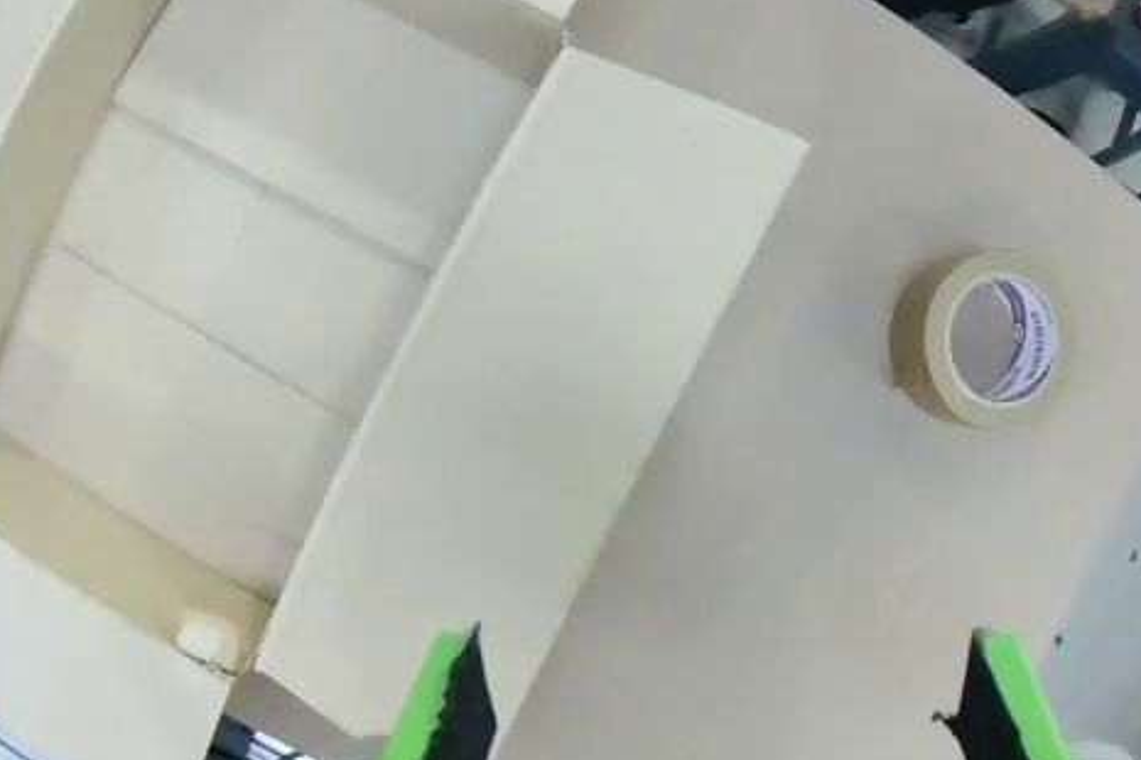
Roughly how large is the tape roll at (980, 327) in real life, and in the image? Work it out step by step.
Real size ≈ 10.4 cm
Edges: (982, 253), (982, 427)
Size in pixels = 427 - 253 = 174 px
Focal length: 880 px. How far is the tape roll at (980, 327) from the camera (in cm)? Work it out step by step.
Depth = focal length · real size / size in pixels = 880 · 10.4 / 174 = 52.6 cm
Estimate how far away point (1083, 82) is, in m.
1.525
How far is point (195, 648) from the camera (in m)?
0.373
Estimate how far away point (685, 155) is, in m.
0.388
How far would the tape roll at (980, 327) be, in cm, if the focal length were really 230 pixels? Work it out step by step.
Depth = focal length · real size / size in pixels = 230 · 10.4 / 174 = 13.7 cm
